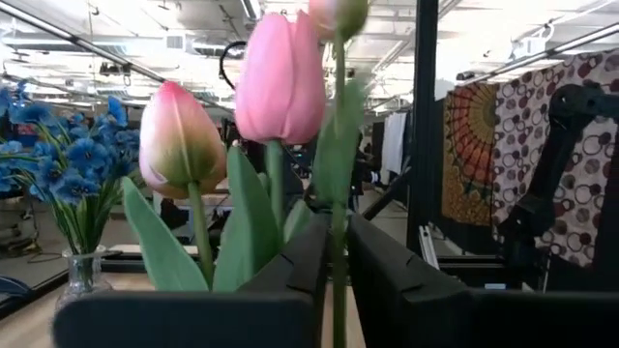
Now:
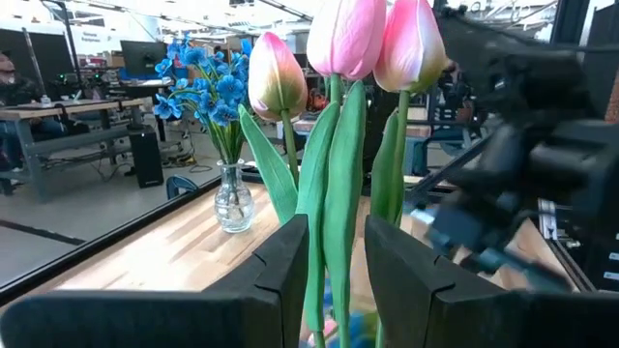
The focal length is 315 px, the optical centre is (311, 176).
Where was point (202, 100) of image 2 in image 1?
[40, 169]
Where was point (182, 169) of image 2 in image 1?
[16, 260]
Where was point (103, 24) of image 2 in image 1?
out of view
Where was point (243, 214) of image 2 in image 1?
hidden
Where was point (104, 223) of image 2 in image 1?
out of view
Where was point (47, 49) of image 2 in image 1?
out of view
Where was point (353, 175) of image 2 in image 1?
moved
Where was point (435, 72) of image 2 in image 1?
moved
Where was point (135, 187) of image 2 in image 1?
out of view
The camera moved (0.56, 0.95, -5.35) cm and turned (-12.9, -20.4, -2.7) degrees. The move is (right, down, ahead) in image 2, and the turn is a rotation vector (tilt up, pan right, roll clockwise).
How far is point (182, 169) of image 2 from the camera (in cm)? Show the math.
Match in image 1: (16, 260)
Lens distortion: small
Corrected for the turn = (16, 260) rotated by (12.9, 20.4, 2.7) degrees = (182, 169)
Parallax in x = 182 - 182 = 0 px, too small to triangulate
Depth: about 385.1 cm
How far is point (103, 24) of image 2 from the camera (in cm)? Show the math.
Match in image 1: out of view, so can't triangulate
Depth: about 399.1 cm
